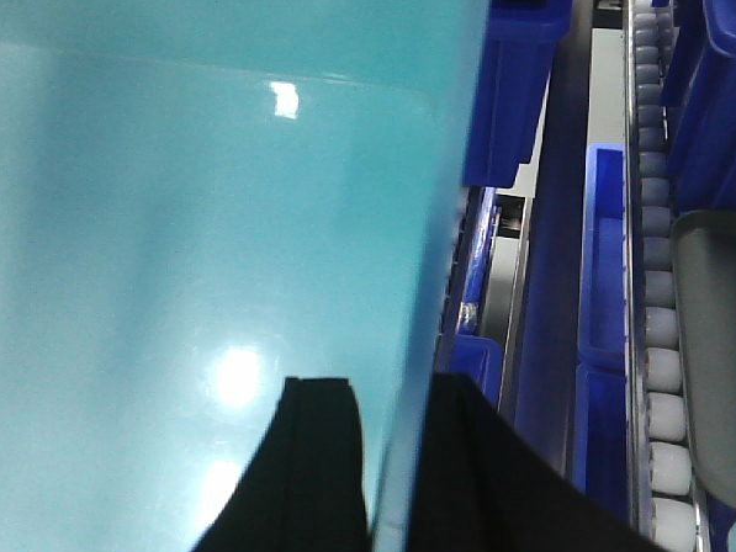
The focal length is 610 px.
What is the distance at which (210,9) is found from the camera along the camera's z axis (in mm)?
206

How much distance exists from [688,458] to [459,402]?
361 mm

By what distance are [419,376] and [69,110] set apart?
0.613ft

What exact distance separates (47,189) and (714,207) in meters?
0.50

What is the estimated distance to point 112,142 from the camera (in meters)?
0.21

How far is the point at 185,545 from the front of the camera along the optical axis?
198 millimetres

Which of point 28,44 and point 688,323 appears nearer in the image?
point 28,44

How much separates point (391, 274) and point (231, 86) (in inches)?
3.54

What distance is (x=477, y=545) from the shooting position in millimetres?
77

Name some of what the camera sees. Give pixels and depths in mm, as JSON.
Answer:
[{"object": "grey tray", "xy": [718, 346], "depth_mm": 437}]

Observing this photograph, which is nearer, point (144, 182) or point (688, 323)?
point (144, 182)

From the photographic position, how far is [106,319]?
0.677 feet

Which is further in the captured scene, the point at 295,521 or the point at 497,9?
the point at 497,9

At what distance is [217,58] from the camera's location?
0.22 meters

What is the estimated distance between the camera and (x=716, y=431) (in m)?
0.40

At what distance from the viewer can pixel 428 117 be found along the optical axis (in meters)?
0.22

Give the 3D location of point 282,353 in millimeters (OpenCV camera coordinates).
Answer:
(-29, 26, 207)

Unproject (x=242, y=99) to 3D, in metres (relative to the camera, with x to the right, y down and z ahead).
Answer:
(-0.046, -0.064, 0.220)
